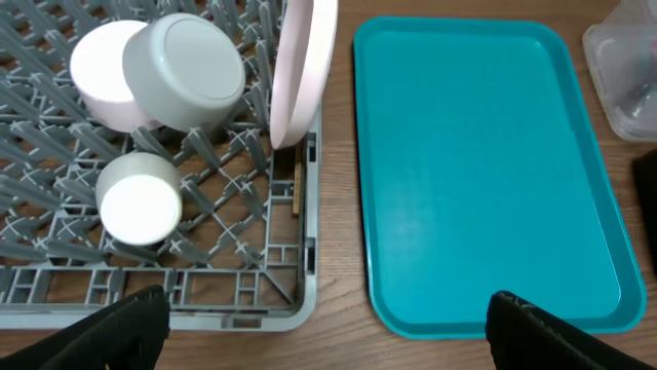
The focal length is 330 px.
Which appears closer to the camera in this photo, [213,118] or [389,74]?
[213,118]

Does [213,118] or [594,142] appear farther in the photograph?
[594,142]

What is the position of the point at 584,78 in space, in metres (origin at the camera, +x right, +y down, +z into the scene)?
(0.365, -0.154, 0.472)

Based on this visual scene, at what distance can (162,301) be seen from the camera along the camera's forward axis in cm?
9.2

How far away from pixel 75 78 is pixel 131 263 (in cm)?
18.9

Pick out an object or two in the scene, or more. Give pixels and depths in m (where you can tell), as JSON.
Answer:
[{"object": "plate", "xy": [303, 62]}, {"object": "cup", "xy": [139, 200], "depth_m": 0.254}]

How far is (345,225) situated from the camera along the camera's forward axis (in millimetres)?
376

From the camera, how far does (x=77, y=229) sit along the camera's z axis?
333 mm

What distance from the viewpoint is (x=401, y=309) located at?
1.145 feet

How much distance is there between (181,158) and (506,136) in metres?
0.402

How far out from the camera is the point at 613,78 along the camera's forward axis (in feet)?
1.476

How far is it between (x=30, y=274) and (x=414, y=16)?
1.849ft

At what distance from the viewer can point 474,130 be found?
0.428 metres

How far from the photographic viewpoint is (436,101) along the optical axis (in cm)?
43.8

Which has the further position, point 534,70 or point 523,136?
point 534,70

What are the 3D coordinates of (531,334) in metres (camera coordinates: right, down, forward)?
(0.046, 0.034, 0.076)

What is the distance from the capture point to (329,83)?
0.438m

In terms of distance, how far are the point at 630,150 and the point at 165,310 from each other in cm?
56.8
